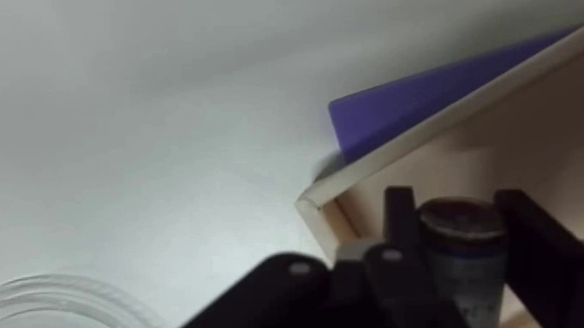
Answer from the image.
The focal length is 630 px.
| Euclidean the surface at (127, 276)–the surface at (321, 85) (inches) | 4 |
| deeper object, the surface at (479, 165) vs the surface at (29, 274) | surface at (29, 274) |
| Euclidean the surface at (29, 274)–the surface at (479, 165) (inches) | 7 |
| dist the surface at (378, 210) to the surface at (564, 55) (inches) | 3 |
